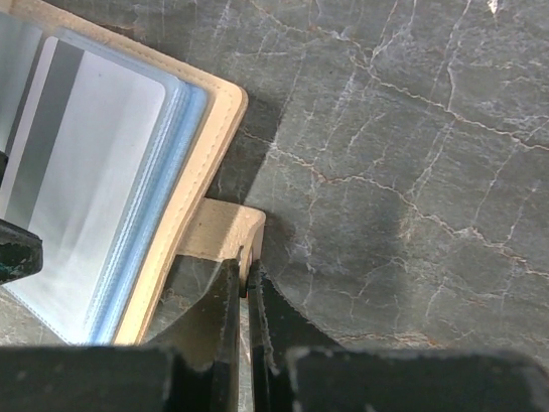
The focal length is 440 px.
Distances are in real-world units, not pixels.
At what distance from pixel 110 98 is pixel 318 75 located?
0.066 metres

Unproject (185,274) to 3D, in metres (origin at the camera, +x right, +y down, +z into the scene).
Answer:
(-0.033, 0.025, 0.158)

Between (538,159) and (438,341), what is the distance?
65 millimetres

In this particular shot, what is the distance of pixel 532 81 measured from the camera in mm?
133

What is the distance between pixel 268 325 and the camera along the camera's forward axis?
8.8 cm

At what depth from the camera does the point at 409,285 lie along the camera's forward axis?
14.5 centimetres

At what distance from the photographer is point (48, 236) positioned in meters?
0.146

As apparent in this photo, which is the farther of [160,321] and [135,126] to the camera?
[160,321]

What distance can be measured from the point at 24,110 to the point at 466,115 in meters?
0.145

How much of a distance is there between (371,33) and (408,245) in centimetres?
6.8

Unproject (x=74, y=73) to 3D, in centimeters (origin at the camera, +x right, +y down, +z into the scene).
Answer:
(-6.5, -4.3, 13.8)

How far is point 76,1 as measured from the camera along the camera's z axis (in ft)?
0.503

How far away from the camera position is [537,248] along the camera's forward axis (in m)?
0.137

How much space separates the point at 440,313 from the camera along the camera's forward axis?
0.144m

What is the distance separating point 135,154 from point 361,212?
0.244 feet

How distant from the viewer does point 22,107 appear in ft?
0.480

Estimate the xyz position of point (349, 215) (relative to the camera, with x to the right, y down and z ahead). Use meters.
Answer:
(0.024, 0.003, 0.146)

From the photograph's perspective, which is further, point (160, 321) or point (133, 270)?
point (160, 321)

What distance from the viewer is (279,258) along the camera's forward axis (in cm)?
15.1

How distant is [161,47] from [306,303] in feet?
0.334
